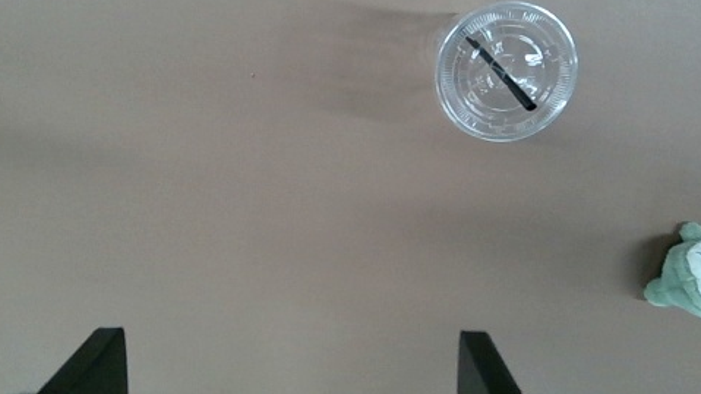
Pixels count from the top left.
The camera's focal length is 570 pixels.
- How much more forward travel do the fingers need to be level with the black straw? No need to be exact.
- Still 223 millimeters.
- you need to point at the black straw - up or down in your camera picture?
- Camera frame says up.
- What's the left-right separation from the fingertips to the black straw? No need to be exact.
- That's 126 millimeters to the right.
